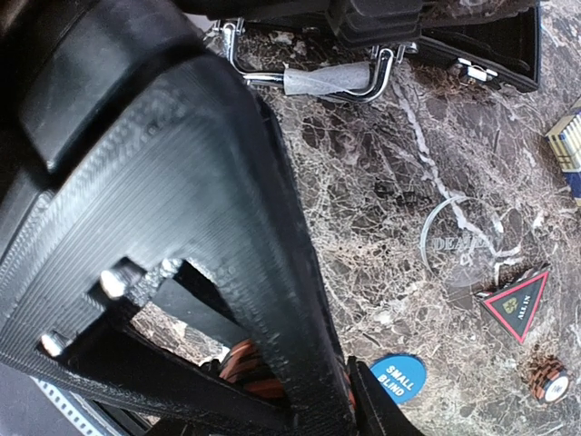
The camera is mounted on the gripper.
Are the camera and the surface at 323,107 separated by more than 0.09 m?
yep
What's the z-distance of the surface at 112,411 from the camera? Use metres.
about 0.25 m
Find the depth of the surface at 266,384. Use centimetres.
about 7 cm
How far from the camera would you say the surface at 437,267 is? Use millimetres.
about 188 mm
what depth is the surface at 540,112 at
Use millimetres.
about 164 mm
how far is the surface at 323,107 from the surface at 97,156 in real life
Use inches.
about 7 in
